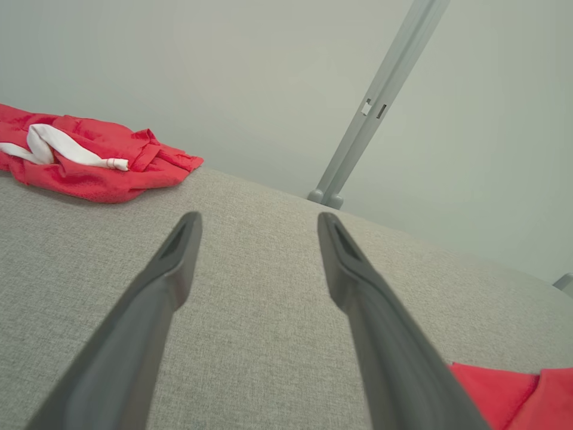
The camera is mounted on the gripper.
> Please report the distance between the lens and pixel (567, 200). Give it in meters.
0.869m, roughly.
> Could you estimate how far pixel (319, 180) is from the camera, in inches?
Close to 29.0in.
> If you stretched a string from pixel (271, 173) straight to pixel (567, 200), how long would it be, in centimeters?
83.8cm or so.
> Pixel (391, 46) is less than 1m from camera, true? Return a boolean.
True
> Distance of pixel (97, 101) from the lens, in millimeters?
It's about 558mm away.
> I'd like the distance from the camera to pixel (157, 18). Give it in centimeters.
49.0cm.
